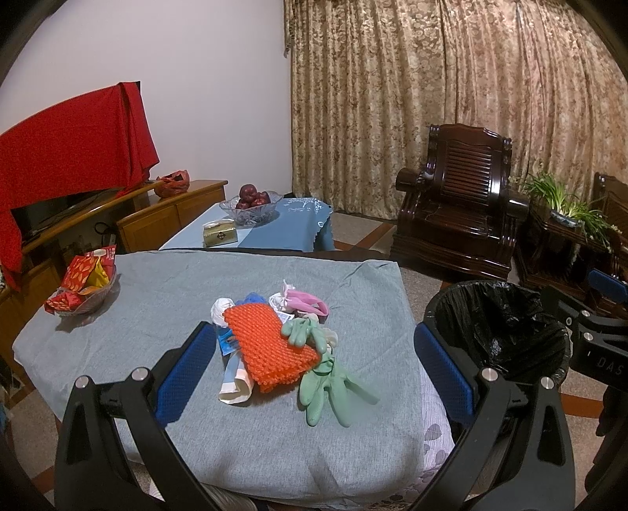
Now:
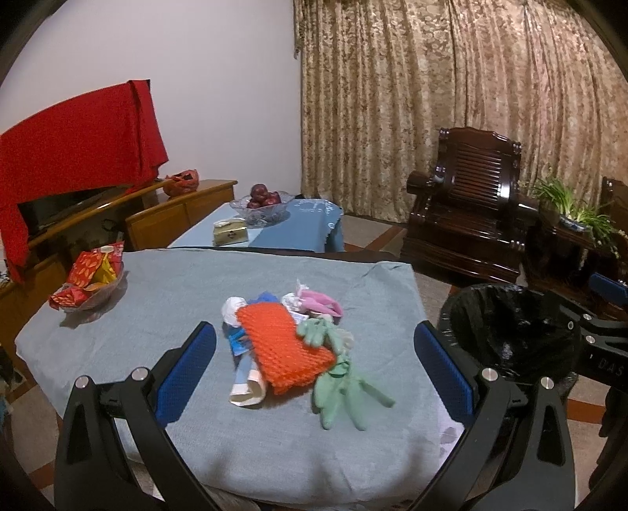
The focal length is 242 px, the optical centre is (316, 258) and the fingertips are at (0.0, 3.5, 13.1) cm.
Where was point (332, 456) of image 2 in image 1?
[318, 452]
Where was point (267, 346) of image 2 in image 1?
[252, 345]
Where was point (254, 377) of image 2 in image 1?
[241, 376]
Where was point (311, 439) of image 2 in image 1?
[297, 436]
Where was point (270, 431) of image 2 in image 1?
[258, 428]
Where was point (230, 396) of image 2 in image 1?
[219, 394]
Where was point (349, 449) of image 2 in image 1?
[334, 446]
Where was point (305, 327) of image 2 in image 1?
[291, 326]
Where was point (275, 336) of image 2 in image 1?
[260, 336]
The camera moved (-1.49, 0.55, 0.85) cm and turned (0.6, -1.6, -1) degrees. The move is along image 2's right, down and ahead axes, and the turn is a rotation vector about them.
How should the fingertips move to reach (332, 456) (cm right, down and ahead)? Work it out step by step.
Same point in image 1: (318, 452)
Lens distortion: too large to triangulate
Depth by eye ≈ 21.7 cm
Right of the camera ≈ 1.9 cm
Down from the camera ≈ 23.8 cm
From the fingertips = (right, down, depth) - fingertips = (1.9, 23.8, 21.7) - (0.0, 3.5, 13.1) = (1.9, 20.3, 8.6) cm
Is that point where the fingertips would close? no
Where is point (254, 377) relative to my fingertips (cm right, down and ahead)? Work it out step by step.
Same point in image 1: (241, 376)
Lens distortion: too large to triangulate
Depth by eye ≈ 26.6 cm
Right of the camera ≈ -7.7 cm
Down from the camera ≈ 14.8 cm
From the fingertips = (right, down, depth) - fingertips = (-7.7, 14.8, 26.6) - (0.0, 3.5, 13.1) = (-7.7, 11.3, 13.5) cm
Is that point where the fingertips would close? no
